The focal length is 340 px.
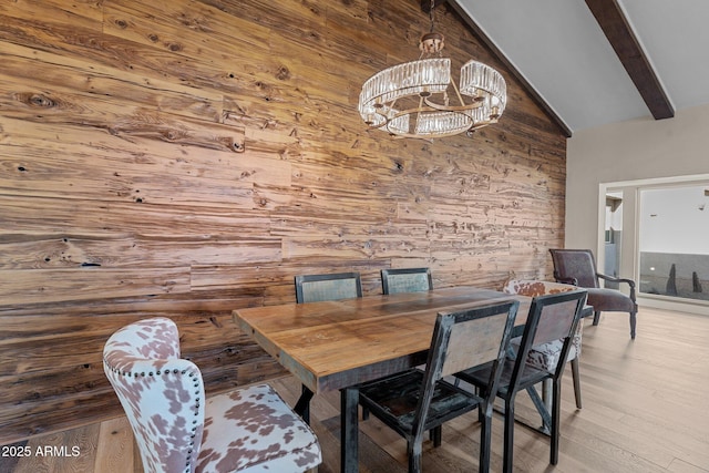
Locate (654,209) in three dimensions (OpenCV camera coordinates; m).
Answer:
(4.72, -0.42, 5.38)

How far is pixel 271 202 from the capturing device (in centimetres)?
272

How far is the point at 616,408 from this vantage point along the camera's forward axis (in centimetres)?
228

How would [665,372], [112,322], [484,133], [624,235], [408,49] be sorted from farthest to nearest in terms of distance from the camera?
[624,235], [484,133], [408,49], [665,372], [112,322]

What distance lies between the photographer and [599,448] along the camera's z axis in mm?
1871

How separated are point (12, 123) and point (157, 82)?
2.61 feet

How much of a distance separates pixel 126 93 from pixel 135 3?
582 mm

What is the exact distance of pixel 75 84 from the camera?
2.01m

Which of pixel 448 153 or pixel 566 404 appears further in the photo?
pixel 448 153

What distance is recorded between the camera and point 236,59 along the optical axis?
8.37 ft

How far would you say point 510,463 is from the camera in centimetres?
159

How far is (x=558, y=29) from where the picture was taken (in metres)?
3.85

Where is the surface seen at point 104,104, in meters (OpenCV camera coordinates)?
(-1.53, -0.81, 2.09)

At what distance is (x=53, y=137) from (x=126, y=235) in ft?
2.16

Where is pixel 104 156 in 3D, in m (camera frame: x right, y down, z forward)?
(-1.53, -0.49, 2.10)

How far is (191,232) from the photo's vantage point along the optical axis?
238 cm

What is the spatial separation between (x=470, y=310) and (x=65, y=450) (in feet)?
7.32

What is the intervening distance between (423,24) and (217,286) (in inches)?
135

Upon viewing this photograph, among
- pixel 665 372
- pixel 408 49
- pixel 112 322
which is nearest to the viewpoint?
pixel 112 322

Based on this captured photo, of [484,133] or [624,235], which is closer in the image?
[484,133]

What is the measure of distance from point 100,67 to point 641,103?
6.03 meters

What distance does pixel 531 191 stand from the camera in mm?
5059

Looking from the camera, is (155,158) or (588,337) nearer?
(155,158)
